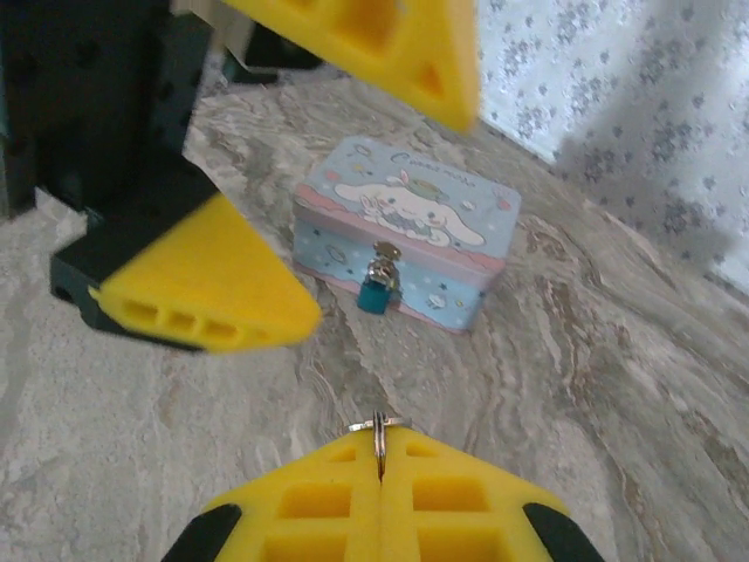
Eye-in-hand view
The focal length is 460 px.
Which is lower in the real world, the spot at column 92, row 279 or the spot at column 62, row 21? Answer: The spot at column 92, row 279.
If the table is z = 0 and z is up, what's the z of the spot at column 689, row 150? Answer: 98mm.
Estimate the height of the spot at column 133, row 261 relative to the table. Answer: 191mm.
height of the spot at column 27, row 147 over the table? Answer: 222mm.
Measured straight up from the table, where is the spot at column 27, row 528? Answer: 0mm.
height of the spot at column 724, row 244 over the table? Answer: 31mm.
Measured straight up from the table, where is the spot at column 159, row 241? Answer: 191mm.
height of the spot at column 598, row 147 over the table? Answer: 51mm.
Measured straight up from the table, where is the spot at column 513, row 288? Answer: 0mm.
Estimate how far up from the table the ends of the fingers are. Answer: 203mm.
